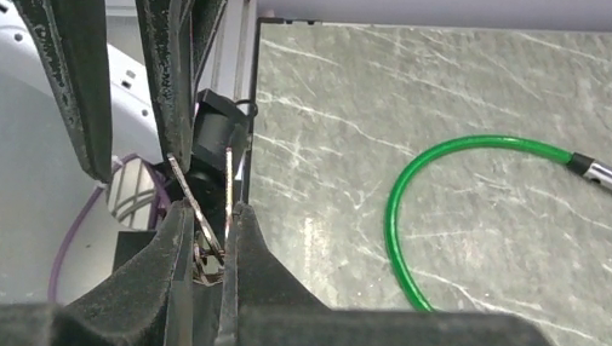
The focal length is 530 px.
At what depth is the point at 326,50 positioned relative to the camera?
0.684 m

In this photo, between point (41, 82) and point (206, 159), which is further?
point (206, 159)

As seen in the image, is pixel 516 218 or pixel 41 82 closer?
pixel 41 82

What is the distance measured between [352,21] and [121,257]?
43.8cm

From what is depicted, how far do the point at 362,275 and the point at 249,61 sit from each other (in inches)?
11.83

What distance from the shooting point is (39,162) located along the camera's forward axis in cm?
57.4

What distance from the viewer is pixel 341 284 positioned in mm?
547

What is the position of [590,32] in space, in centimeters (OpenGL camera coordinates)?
(37.0, 18.6, -73.2)

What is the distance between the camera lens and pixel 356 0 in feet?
2.304

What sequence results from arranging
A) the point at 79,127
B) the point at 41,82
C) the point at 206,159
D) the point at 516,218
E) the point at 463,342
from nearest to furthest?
the point at 463,342 → the point at 79,127 → the point at 41,82 → the point at 206,159 → the point at 516,218

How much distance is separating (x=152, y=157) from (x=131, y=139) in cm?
2.6

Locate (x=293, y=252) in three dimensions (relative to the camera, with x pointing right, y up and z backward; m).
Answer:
(-0.014, -0.083, -0.559)

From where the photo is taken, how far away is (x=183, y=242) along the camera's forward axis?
4.21 inches

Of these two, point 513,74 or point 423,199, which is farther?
point 513,74

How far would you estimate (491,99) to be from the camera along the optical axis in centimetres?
66.6

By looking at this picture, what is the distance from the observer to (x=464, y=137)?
2.094 feet

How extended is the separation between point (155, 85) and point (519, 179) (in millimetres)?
559

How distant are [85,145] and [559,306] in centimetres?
53.9

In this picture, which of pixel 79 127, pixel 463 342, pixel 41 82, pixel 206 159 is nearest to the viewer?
pixel 463 342

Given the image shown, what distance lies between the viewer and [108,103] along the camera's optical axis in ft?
0.493

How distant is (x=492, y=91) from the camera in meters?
0.671

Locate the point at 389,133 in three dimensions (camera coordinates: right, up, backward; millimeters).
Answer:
(96, 47, -634)

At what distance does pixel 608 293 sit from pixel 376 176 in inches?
9.93
